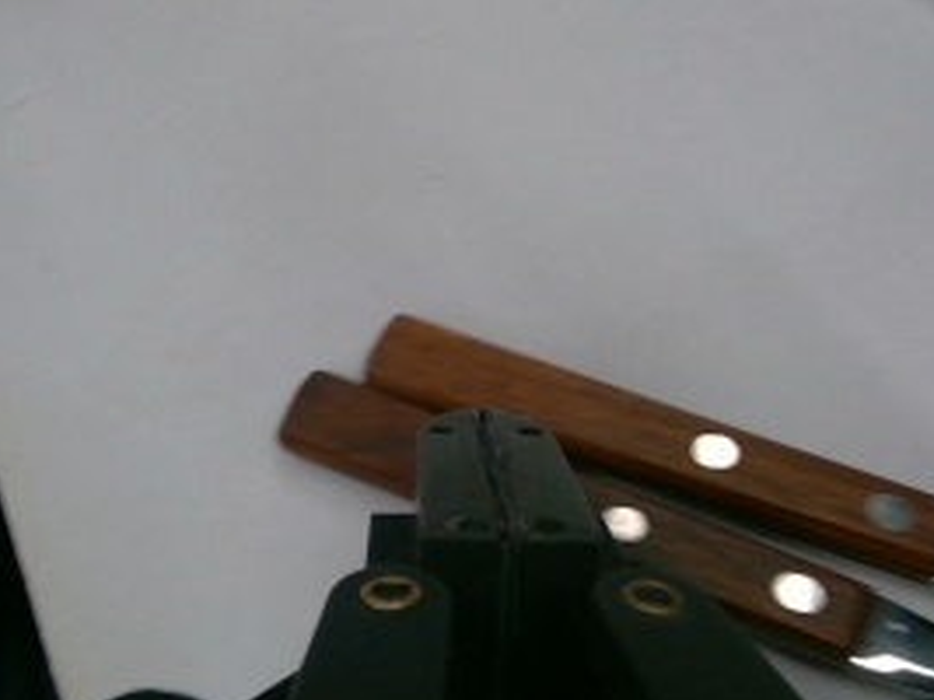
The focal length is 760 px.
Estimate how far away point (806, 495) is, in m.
0.118
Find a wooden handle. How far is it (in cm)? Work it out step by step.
Pixel: (869, 516)
Edge pixels: (652, 481), (675, 411)
Apparent size = √((675 − 652)² + (481 − 411)²) = 74 px
Actual size ≈ 1.2 cm
Depth = focal length × actual size / apparent size = 760 × 1.2 / 74 = 12.3 cm
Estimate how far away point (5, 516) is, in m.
0.141
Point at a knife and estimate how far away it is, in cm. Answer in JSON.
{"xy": [802, 603], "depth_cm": 11.1}
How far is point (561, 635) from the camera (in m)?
0.072
